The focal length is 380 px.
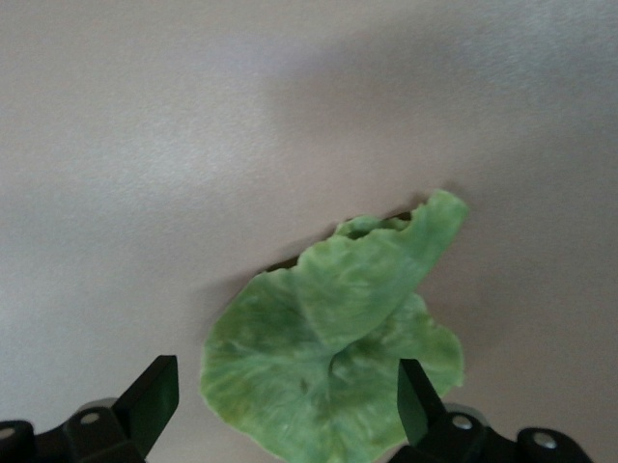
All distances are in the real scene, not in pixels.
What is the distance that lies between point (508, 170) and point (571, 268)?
50 millimetres

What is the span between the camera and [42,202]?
16.4 cm

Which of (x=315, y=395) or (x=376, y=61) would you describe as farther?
(x=315, y=395)

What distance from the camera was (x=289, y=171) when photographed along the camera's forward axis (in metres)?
0.150

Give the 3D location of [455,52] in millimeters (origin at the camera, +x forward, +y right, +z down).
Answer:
(132, 51, -65)

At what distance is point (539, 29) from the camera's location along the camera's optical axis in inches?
5.01

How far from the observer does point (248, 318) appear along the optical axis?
166 mm

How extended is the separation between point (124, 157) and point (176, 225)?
0.035 metres

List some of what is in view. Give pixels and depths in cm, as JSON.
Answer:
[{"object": "leaf", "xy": [338, 358], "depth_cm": 16.9}]

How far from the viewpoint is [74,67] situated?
145 mm

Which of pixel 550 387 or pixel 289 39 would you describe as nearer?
pixel 289 39

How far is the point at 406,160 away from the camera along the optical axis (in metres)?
0.144

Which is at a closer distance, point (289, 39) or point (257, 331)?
point (289, 39)

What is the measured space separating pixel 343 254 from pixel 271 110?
0.062m

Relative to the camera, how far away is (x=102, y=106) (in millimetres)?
149

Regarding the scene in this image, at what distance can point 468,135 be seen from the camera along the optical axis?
14.0cm

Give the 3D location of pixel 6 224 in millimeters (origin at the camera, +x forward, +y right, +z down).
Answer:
(168, -139, -5)

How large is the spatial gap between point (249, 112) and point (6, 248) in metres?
0.132
